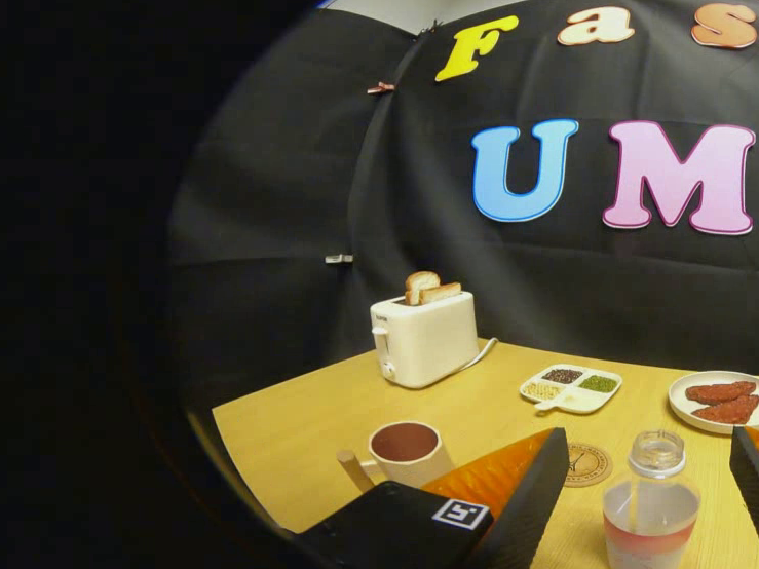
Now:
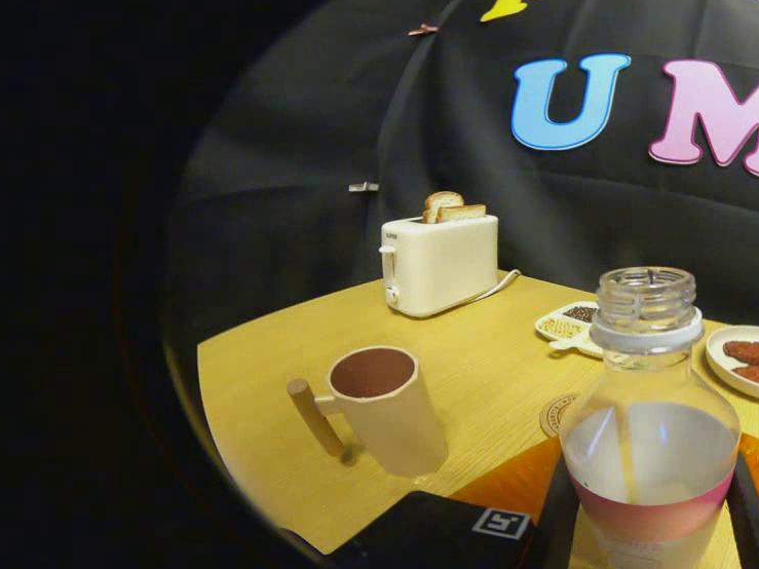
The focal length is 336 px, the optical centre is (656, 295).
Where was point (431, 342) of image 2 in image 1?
[431, 409]
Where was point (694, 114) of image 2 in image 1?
[641, 178]
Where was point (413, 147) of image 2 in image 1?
[382, 217]
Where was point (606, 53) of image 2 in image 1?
[555, 119]
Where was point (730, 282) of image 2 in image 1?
[687, 331]
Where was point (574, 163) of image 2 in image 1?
[535, 233]
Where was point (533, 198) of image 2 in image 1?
[501, 269]
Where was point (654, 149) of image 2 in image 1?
[607, 215]
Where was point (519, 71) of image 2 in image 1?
[475, 139]
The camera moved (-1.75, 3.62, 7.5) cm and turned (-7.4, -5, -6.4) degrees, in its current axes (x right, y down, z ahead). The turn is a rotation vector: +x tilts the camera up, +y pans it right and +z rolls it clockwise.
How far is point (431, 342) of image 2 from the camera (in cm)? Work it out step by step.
Match in image 1: (431, 409)
Lens distortion: too large to triangulate
Depth ≈ 38.1 cm
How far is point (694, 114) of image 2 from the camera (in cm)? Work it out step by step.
Match in image 1: (641, 178)
Lens distortion: too large to triangulate
Depth ≈ 60.1 cm
